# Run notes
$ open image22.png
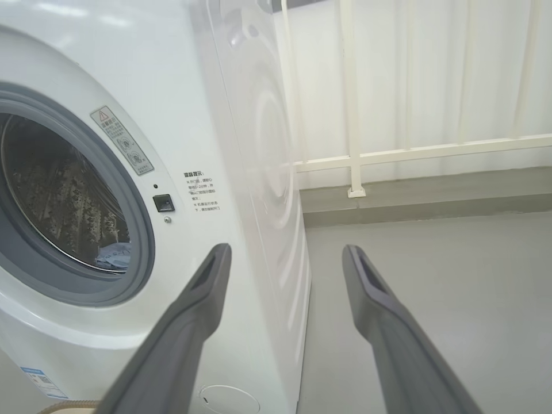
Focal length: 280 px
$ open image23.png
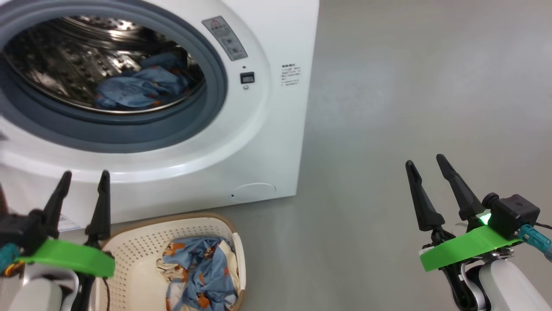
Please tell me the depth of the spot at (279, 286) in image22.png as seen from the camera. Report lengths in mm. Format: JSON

{"answer_mm": 450}

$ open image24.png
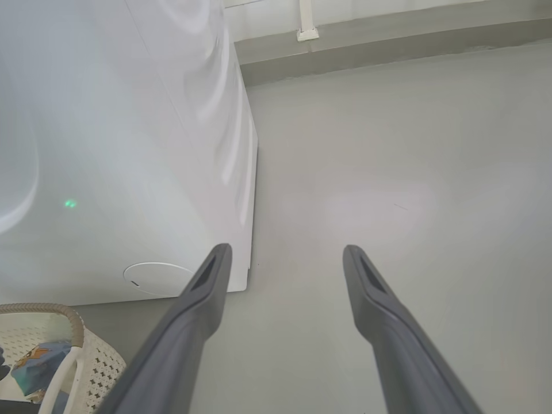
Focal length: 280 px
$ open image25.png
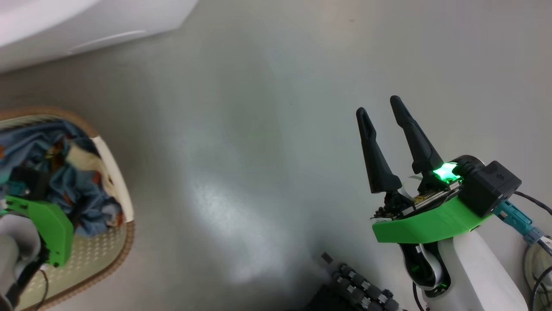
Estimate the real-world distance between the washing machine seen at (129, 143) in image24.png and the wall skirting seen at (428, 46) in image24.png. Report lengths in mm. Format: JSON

{"answer_mm": 925}

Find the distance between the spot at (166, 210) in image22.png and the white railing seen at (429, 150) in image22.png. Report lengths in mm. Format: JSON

{"answer_mm": 964}

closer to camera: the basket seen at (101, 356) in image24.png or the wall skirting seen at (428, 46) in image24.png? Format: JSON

{"answer": "basket"}

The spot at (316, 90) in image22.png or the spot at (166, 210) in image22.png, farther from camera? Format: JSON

{"answer": "spot at (316, 90) in image22.png"}

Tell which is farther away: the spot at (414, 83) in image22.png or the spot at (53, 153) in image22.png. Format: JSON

{"answer": "spot at (414, 83) in image22.png"}

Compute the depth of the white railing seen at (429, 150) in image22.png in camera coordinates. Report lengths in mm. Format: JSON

{"answer_mm": 993}

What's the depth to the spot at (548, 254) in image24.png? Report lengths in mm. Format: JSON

{"answer_mm": 385}

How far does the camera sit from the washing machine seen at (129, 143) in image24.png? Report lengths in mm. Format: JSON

{"answer_mm": 218}

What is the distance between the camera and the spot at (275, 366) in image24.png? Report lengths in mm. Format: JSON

{"answer_mm": 358}

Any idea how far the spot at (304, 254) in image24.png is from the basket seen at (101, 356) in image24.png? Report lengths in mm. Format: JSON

{"answer_mm": 308}

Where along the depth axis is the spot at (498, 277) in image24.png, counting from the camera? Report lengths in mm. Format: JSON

{"answer_mm": 378}

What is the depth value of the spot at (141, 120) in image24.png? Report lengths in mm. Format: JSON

{"answer_mm": 204}

